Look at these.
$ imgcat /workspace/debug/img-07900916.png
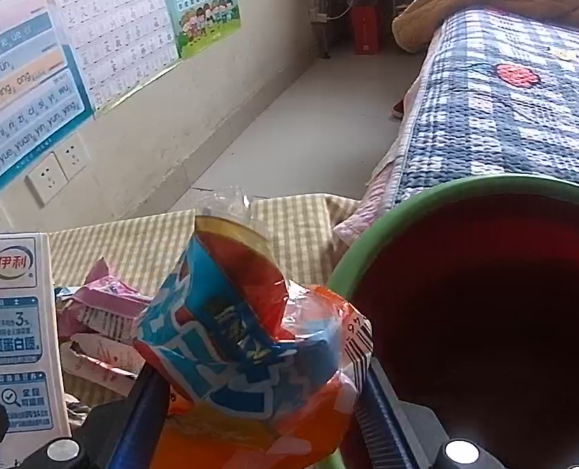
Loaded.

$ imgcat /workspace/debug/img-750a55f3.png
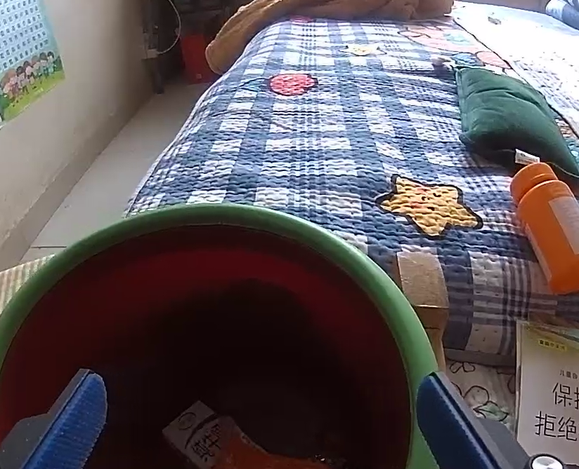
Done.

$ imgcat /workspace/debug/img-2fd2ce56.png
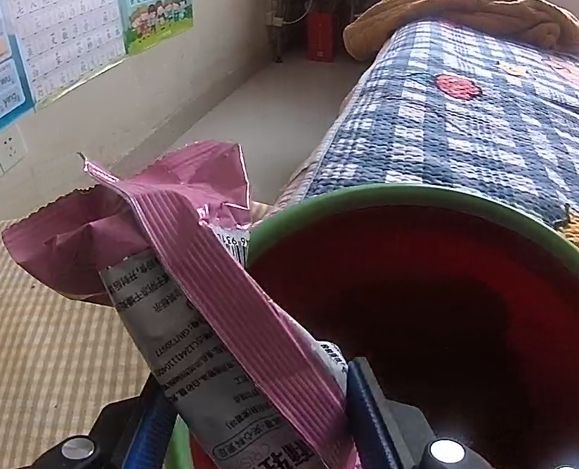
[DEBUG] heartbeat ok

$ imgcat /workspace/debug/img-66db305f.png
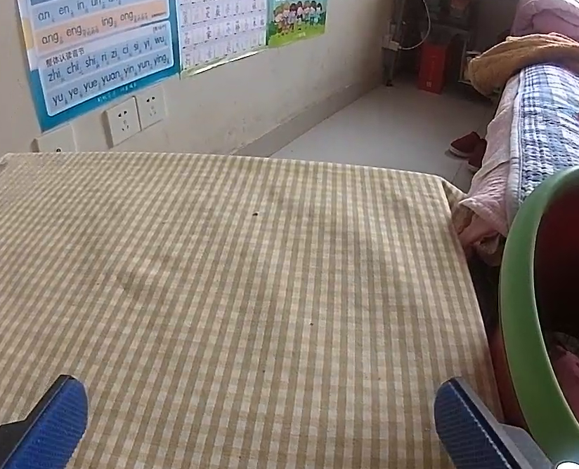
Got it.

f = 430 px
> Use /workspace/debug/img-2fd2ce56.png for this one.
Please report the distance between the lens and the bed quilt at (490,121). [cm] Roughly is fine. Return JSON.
{"estimate_cm": 53}
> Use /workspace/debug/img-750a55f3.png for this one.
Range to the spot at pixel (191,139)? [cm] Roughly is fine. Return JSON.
{"estimate_cm": 52}
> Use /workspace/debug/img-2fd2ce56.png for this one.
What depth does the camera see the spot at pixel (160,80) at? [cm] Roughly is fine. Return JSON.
{"estimate_cm": 136}
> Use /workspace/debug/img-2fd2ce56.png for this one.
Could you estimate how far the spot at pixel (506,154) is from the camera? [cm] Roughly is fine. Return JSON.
{"estimate_cm": 45}
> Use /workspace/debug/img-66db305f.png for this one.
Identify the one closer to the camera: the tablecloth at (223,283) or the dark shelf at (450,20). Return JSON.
{"estimate": "tablecloth"}
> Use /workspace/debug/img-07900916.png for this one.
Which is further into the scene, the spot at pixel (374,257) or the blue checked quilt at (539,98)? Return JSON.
{"estimate": "blue checked quilt at (539,98)"}
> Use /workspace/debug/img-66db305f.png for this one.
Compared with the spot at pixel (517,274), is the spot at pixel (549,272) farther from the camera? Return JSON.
{"estimate": true}
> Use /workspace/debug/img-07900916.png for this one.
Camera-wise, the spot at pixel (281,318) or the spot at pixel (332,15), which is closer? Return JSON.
{"estimate": "spot at pixel (281,318)"}
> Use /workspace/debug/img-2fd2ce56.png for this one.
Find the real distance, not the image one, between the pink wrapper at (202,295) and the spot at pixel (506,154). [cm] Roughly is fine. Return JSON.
{"estimate_cm": 46}
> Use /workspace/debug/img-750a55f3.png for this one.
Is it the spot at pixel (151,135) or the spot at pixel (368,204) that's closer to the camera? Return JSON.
{"estimate": "spot at pixel (368,204)"}
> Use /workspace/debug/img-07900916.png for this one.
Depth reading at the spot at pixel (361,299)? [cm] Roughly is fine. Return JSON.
{"estimate_cm": 23}
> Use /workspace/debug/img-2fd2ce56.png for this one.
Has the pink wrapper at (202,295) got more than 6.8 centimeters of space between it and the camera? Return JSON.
{"estimate": true}
